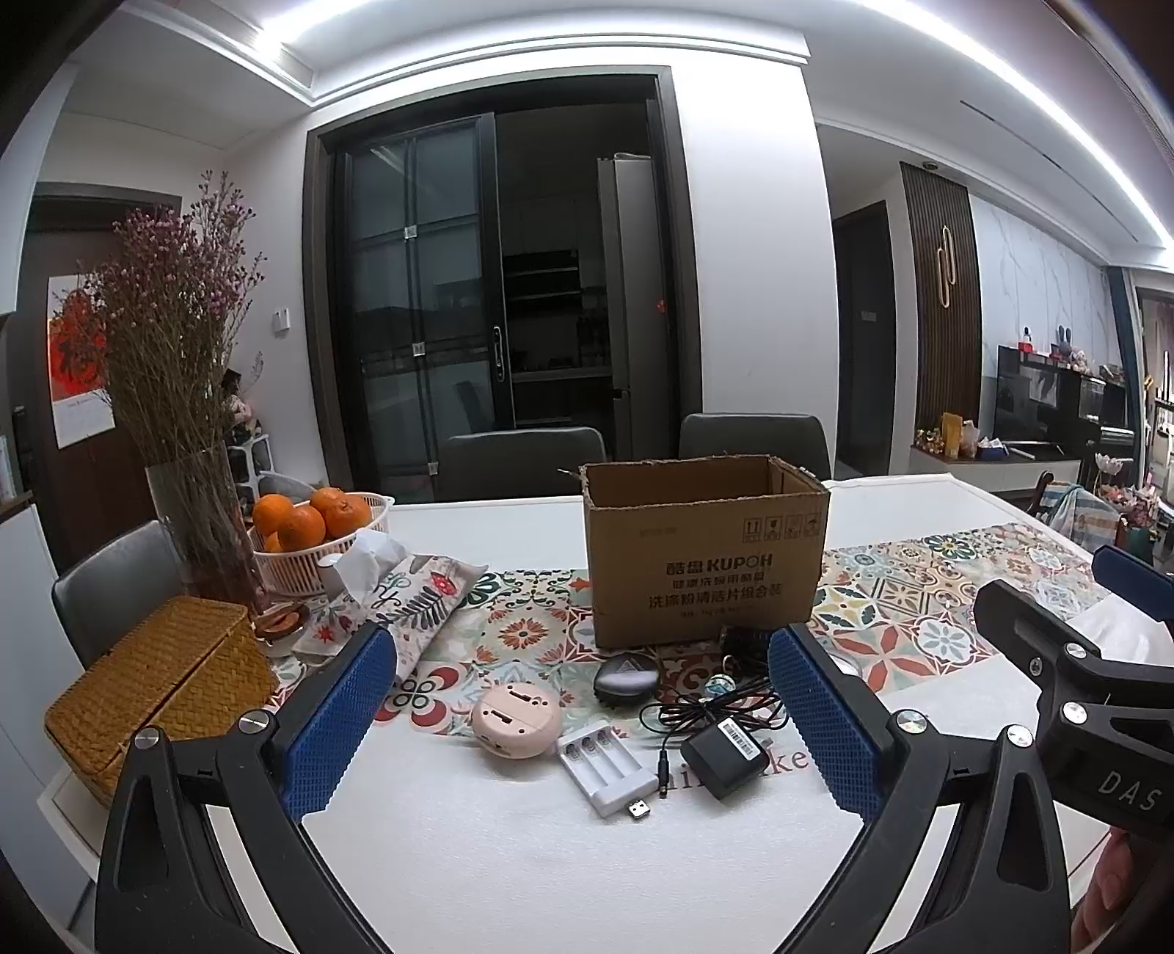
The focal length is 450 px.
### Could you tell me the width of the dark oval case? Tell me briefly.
The dark oval case measures 0.056 m across.

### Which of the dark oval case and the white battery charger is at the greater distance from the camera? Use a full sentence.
Of the two, the dark oval case and the white battery charger, the farther is the dark oval case.

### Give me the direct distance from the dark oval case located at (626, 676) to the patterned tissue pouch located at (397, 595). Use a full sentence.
A string stretched from the dark oval case to the patterned tissue pouch would measure 0.244 m.

